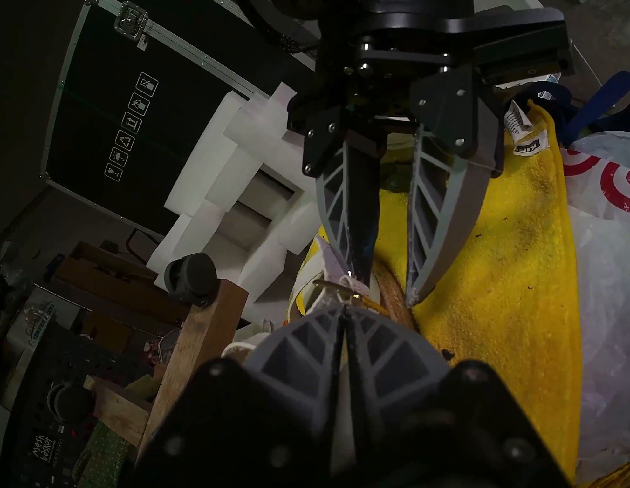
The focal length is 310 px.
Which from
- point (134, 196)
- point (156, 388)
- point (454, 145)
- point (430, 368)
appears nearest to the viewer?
point (430, 368)

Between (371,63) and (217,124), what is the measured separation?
1.01 m

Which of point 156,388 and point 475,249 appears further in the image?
point 156,388

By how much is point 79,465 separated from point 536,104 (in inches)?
24.81

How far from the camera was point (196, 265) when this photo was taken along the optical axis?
306 mm

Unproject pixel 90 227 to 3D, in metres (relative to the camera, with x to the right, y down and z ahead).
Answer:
(-2.093, -0.138, 2.777)

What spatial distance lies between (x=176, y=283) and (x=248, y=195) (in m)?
0.95

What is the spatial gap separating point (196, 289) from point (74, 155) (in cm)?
132.3

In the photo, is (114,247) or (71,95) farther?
(114,247)

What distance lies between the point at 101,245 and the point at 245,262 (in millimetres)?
2250

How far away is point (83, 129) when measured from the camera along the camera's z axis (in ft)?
3.68

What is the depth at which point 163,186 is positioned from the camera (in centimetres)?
129.4

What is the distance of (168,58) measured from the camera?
38.13 inches

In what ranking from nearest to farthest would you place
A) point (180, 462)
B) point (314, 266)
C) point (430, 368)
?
point (180, 462) → point (430, 368) → point (314, 266)

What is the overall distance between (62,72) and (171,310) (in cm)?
215.0

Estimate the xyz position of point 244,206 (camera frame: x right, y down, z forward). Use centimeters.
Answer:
(-29.0, -15.2, 127.7)

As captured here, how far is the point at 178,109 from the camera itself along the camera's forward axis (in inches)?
42.61

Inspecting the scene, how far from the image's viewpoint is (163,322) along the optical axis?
2596mm

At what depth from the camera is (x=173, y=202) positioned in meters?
1.23

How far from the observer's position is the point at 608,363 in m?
0.10

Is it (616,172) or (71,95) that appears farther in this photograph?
(71,95)

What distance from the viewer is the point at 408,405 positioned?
6.7 cm

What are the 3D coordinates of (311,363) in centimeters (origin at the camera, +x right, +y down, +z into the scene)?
(-0.1, 3.4, 8.8)
